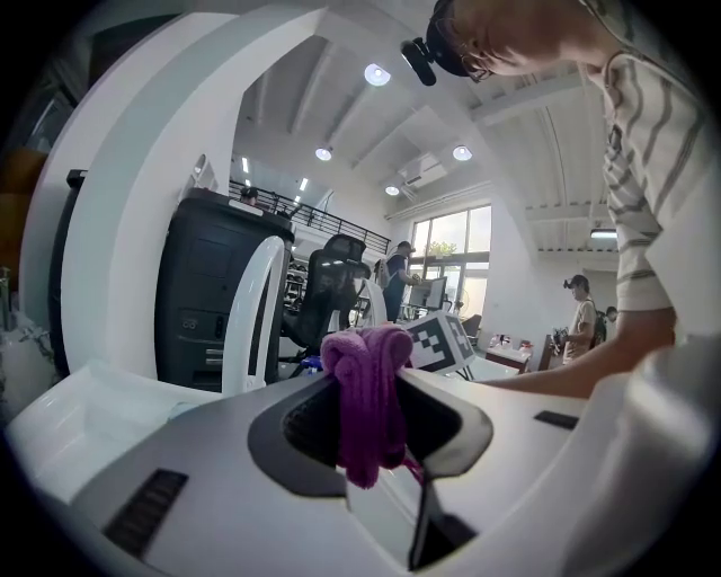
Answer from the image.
<question>Determine the distance from the surface at (384,320) to the cloth at (365,389). Tell me briefly.</question>
<answer>Straight line: 3.8 ft.</answer>
<question>Under 0.14 ft from the camera, the cloth at (365,389)? True or false?</question>
<answer>false</answer>
<question>What depth would a depth sensor at the camera report for the surface at (281,193)? Tell me briefly.</question>
<answer>16.1 ft from the camera.</answer>
<question>Can you tell how far the surface at (230,364) is from the camera? Tell me briefly.</question>
<answer>Depth: 0.3 ft.</answer>
